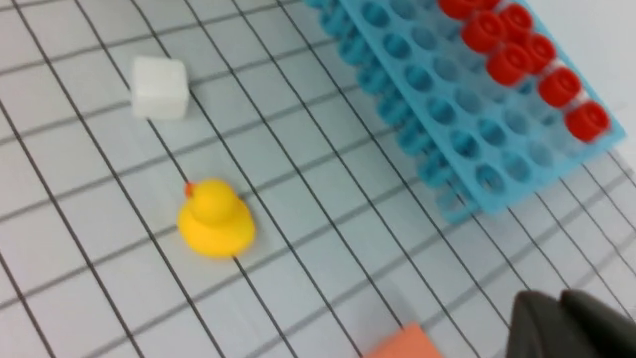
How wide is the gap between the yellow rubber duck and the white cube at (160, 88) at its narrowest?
roughly 7 centimetres
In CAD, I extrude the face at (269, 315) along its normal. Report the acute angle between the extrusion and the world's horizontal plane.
roughly 90 degrees
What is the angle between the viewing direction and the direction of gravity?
roughly 37 degrees
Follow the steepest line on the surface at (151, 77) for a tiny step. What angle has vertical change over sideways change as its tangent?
roughly 3 degrees
